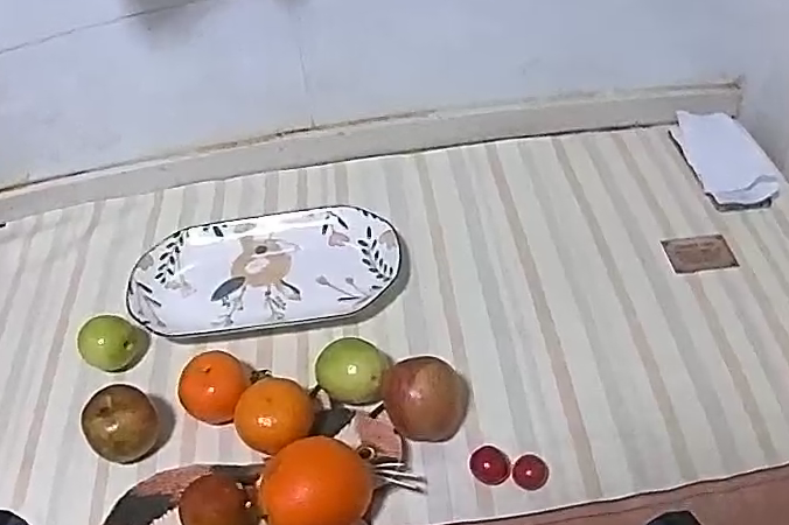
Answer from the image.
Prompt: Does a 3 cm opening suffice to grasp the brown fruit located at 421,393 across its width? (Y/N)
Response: N

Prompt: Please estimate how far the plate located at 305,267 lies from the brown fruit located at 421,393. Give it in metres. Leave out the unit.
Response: 0.234

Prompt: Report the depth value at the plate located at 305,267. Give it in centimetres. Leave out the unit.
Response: 73.3

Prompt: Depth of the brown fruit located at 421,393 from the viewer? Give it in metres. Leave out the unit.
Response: 0.549

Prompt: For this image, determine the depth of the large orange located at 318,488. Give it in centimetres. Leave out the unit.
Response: 49.9

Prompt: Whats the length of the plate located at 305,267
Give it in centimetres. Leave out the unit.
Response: 28.2

